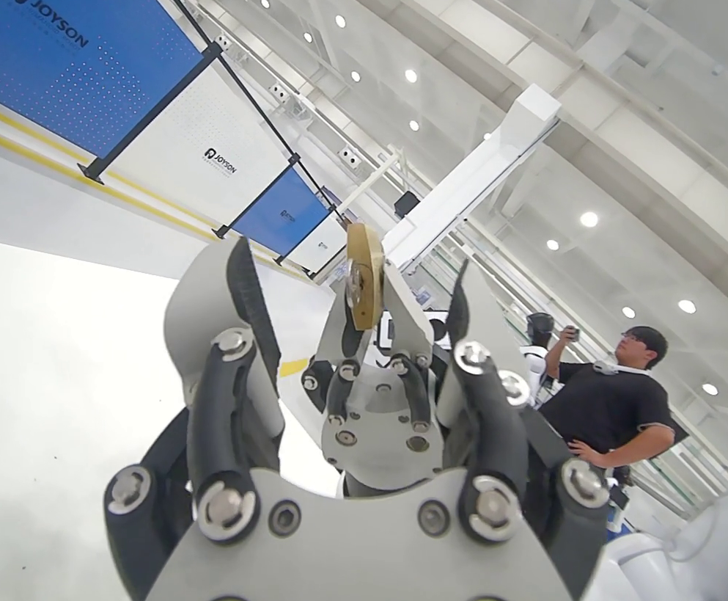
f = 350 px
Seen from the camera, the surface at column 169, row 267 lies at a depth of 219.9 centimetres.
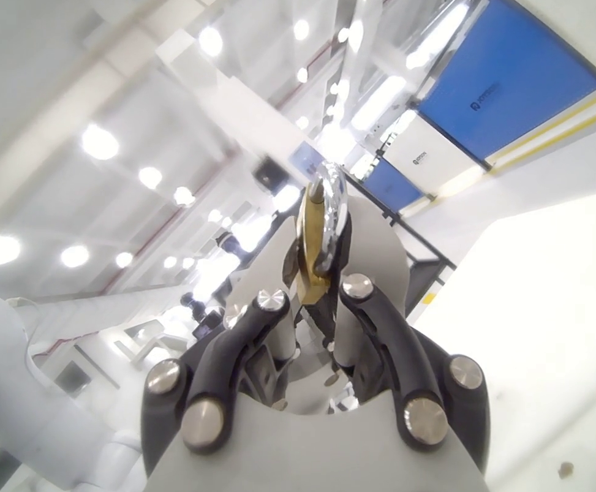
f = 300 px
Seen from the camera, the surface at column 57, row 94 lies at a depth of 317.7 centimetres.
